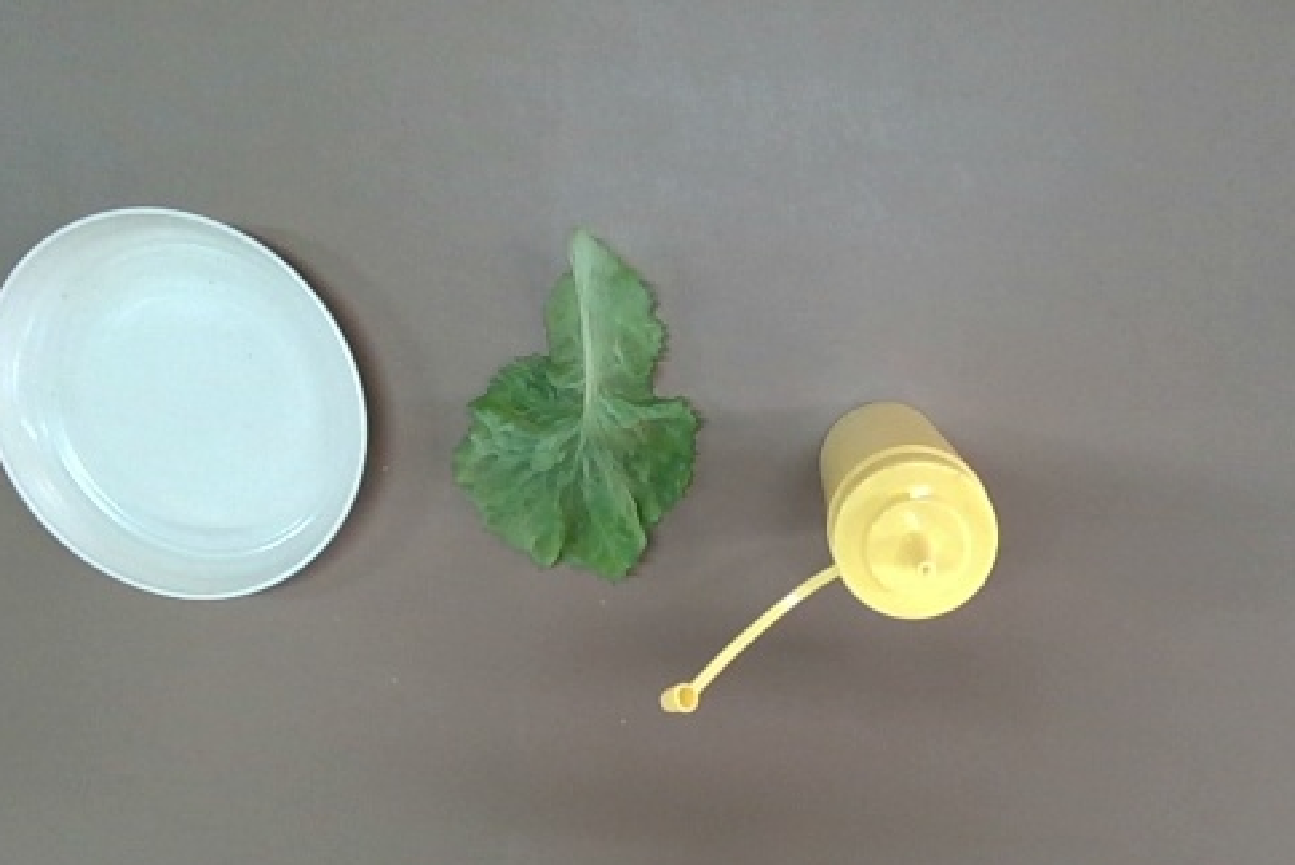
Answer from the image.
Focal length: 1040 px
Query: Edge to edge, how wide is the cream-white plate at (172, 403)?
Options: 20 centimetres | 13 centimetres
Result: 20 centimetres
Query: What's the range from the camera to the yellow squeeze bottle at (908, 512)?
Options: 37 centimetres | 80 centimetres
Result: 37 centimetres
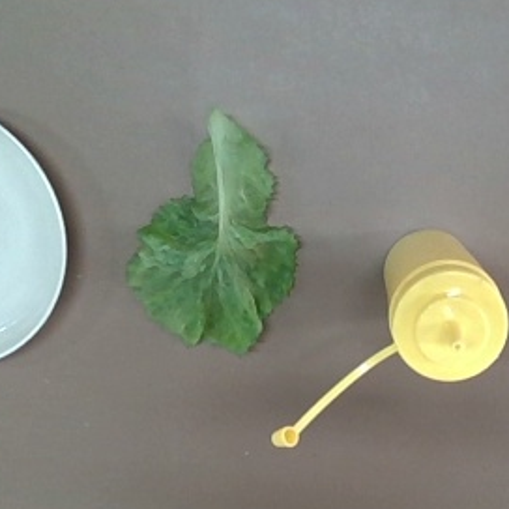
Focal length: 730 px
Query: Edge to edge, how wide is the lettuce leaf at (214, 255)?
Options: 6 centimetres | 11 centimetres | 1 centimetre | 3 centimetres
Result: 11 centimetres
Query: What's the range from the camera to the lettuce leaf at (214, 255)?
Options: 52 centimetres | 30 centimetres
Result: 52 centimetres
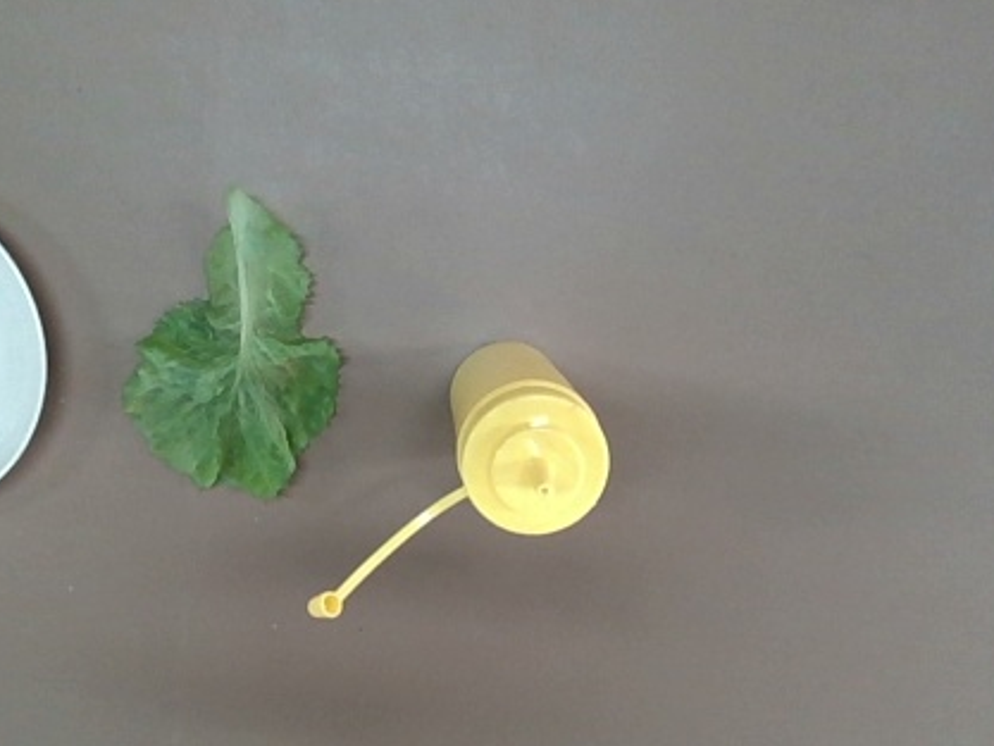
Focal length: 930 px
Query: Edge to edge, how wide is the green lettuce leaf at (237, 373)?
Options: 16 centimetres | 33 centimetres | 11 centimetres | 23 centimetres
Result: 11 centimetres
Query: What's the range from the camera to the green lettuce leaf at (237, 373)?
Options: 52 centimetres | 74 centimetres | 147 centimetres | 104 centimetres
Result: 52 centimetres
